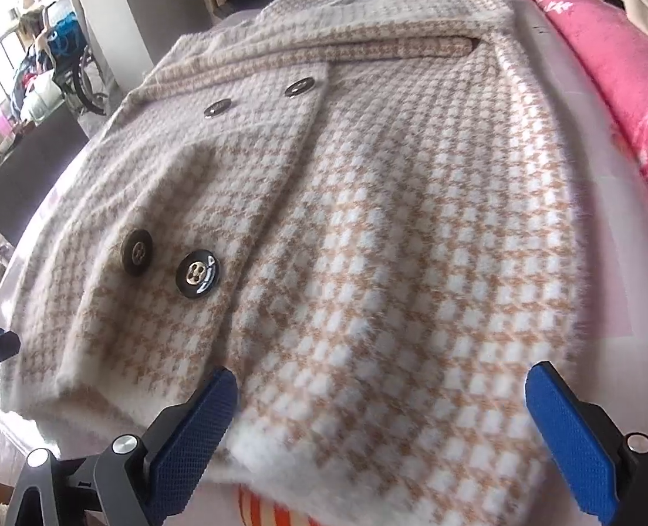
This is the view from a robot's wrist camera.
I'd like the distance from the camera to the spot at pixel <370, 111>. [millimeters] Format: JSON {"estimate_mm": 240}
What depth does the camera see the spot at pixel <560, 487> at? [millimeters] Format: JSON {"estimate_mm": 94}
whats closer to the camera the spot at pixel <84, 139> or the spot at pixel <216, 97>
Format: JSON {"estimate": "spot at pixel <216, 97>"}
Give the depth of the spot at pixel <202, 51> relative to the camera. [millimeters] Format: JSON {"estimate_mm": 402}
